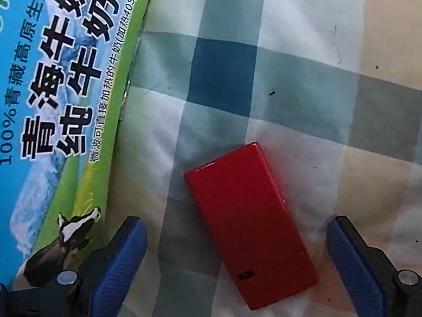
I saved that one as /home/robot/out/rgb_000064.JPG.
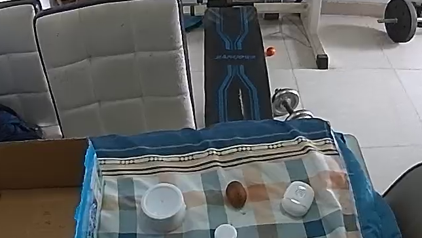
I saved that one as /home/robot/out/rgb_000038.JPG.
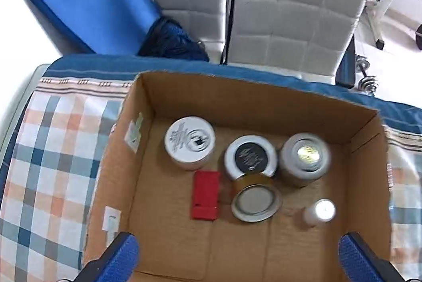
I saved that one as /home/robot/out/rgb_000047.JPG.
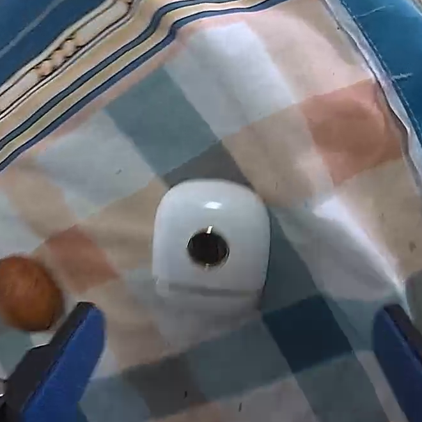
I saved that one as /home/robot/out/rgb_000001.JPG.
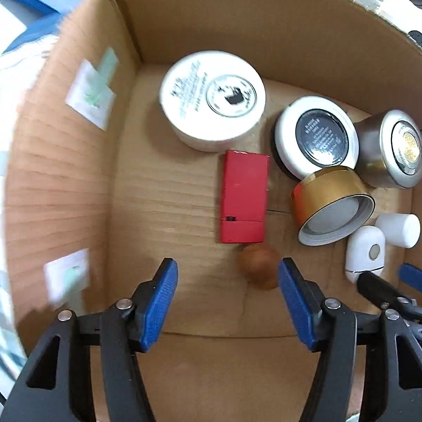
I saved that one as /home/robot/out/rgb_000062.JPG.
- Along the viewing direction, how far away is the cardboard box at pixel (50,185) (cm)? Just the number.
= 8.2
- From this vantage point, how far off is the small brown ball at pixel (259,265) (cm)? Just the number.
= 14.6
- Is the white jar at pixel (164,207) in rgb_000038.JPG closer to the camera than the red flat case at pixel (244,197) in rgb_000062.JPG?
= no
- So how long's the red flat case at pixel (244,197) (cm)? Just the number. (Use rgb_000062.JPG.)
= 6.7
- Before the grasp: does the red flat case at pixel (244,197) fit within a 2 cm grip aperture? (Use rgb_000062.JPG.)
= no
